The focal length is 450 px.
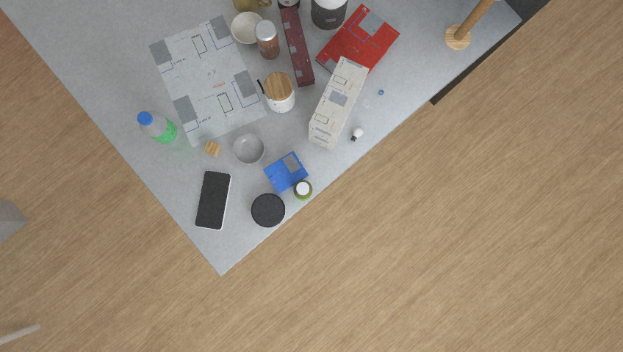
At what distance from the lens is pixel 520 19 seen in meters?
1.19

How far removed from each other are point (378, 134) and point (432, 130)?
95.4 centimetres

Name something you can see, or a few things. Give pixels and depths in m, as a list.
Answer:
- bowl [245,27]: 1.171 m
- box [336,103]: 0.947 m
- can [267,39]: 1.036 m
- bottle [158,127]: 1.013 m

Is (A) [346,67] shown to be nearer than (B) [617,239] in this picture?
Yes

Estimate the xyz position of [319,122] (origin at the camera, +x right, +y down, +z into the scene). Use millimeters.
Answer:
(16, -114, 943)

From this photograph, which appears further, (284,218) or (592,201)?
(592,201)

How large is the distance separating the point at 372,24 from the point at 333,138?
371mm

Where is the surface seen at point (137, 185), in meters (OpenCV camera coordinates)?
(-0.774, 0.041, 1.978)

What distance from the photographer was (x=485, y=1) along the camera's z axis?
97.4 cm

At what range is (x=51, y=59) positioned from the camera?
3.803ft

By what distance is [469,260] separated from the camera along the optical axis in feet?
6.45

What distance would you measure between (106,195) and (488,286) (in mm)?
1727

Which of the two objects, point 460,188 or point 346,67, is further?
point 460,188

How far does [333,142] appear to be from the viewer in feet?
3.39

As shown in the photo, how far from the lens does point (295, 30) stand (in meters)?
1.14

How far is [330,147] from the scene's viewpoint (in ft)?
3.65

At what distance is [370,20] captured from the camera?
1159mm

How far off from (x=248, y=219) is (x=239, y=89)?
33.9cm
